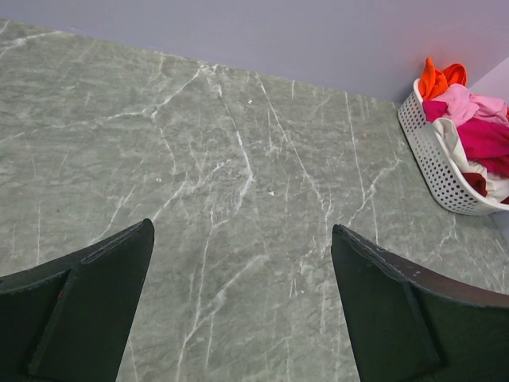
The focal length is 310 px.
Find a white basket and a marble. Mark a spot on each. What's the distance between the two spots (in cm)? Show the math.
White basket: at (451, 191), depth ≈ 63.2 cm
Marble: at (244, 163), depth ≈ 51.4 cm
Gap in the image plane ≈ 42.2 cm
Depth gap = 63.2 - 51.4 = 11.8 cm
Distance = √(gap in the image plane² + depth gap²) = √(42.2² + 11.8²) = 43.8 cm
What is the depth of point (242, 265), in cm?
42.4
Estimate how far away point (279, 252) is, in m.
0.458
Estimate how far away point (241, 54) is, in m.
0.610
